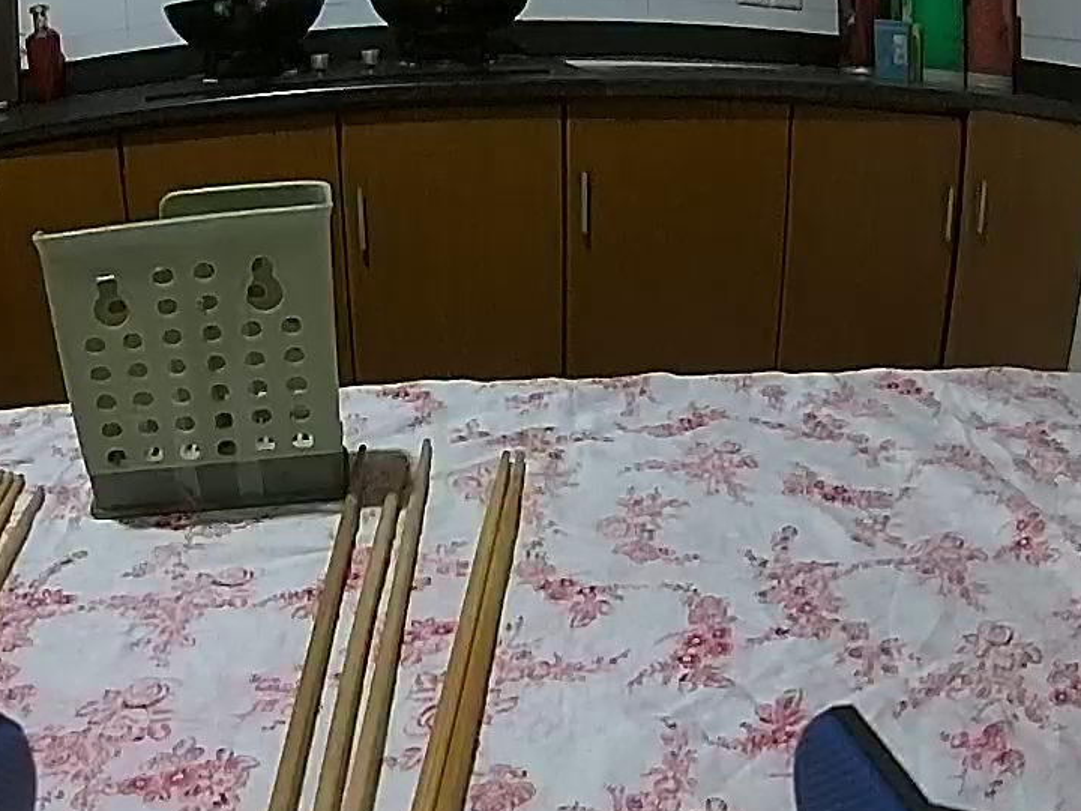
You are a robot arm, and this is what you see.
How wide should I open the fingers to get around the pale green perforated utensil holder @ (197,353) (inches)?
5.1 inches
